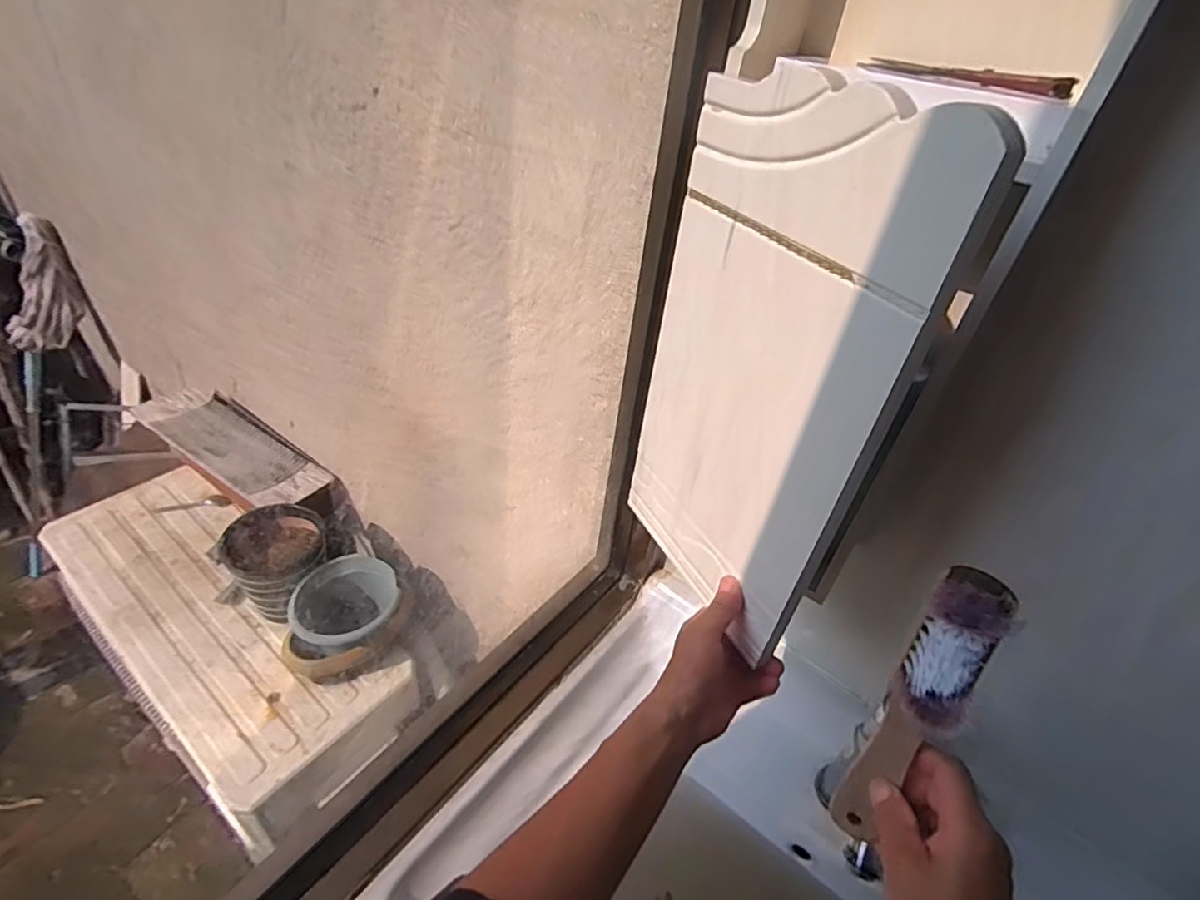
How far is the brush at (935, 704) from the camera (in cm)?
35.5
